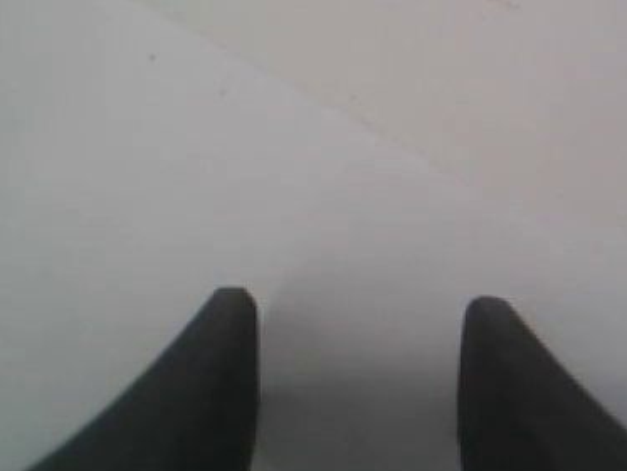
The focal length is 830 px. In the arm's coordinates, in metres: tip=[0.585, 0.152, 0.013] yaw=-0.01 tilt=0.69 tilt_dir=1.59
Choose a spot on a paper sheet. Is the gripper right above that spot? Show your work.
Paper sheet: pixel (63, 167)
Spot straight below the gripper: (369, 405)
Offset right in the image ≈ -0.054 m
Offset up in the image ≈ 0.039 m
Image right, in the arm's axes = (cos(yaw), sin(yaw)) = (cos(-0.01), sin(-0.01)) = (1.000, -0.010)
Image up, in the arm's axes = (-sin(yaw), cos(yaw)) = (0.010, 1.000)
Move = offset right × image right + offset up × image up = -0.054 × (1.000, -0.010) + 0.039 × (0.010, 1.000) = (-0.054, 0.040) m
New position = tip + move = (0.585, 0.152) + (-0.054, 0.040) = (0.531, 0.192) m
Length of the move = √((-0.054)² + 0.040²) = 0.067 m
Lined up (within 0.02 m)? 0.067 ≥ 0.02, so no
